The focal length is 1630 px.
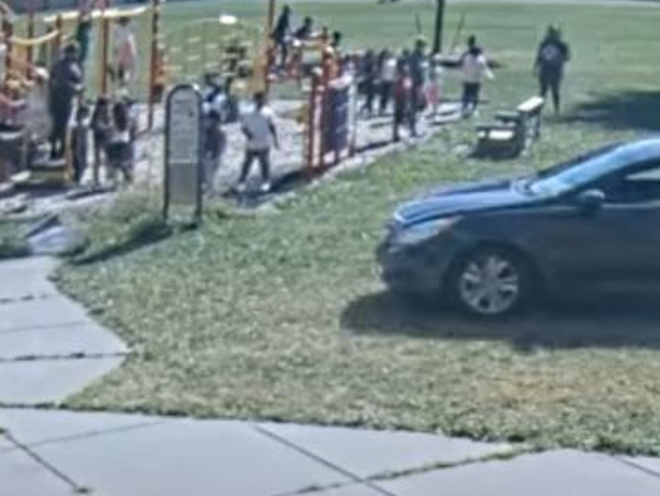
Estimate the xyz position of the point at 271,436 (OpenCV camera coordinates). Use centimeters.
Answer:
(-35, 113, 980)

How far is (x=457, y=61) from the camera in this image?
123 feet

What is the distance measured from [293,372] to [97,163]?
11.2m

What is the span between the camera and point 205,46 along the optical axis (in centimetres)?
3926

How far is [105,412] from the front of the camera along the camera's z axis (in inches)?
408

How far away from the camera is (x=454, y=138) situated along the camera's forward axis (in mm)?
24835

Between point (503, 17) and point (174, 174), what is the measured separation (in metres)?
45.7

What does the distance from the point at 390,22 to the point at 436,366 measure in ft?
153

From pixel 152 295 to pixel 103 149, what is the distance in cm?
805

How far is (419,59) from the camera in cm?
2725

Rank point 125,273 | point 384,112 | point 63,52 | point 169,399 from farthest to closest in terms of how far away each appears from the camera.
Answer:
point 384,112 > point 63,52 > point 125,273 > point 169,399

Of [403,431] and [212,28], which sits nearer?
[403,431]

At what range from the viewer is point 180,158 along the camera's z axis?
17794mm

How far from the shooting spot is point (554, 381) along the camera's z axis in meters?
11.0

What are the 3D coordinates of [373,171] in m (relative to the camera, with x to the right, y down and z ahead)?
(0.58, -1.01, 21.50)

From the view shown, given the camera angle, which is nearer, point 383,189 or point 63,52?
point 383,189

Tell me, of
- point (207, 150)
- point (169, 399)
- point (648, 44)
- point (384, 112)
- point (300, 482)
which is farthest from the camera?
point (648, 44)

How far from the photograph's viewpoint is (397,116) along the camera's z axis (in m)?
25.1

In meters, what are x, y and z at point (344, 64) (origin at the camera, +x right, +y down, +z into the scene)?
(0.25, -3.14, 28.12)

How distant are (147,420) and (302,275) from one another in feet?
16.4

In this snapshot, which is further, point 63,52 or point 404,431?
point 63,52

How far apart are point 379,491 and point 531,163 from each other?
1367cm

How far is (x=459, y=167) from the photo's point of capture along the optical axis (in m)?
21.7
